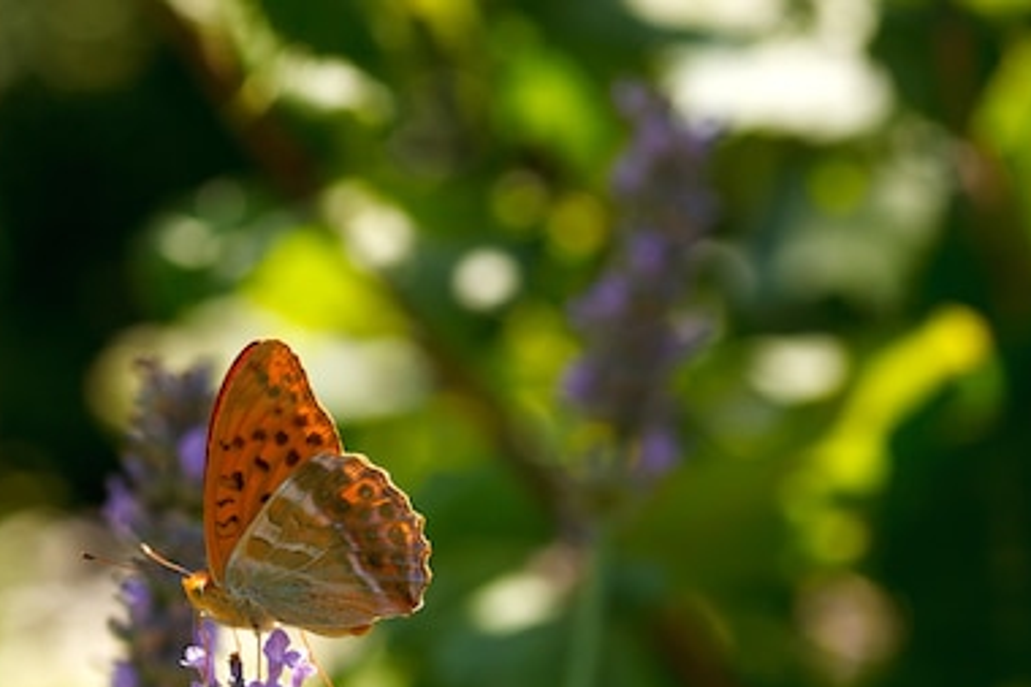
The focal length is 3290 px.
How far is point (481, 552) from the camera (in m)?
0.652
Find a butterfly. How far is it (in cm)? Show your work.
Location: (299, 511)
Endpoints: (234, 359), (354, 634)
Size in the image = √((354 - 234)² + (634 - 359)²) = 300 px
Physical size ≈ 4.2 cm
Depth = focal length × physical size / size in the image = 3290 × 4.2 / 300 = 46.1 cm
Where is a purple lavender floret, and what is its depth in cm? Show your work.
Location: (644, 286)
Endpoints: (625, 473), (666, 101)
Size in the image = √((666 - 625)² + (473 - 101)²) = 374 px
Physical size ≈ 6.2 cm
Depth = focal length × physical size / size in the image = 3290 × 6.2 / 374 = 54.5 cm
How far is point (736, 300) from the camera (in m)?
0.704
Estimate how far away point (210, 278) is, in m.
0.638
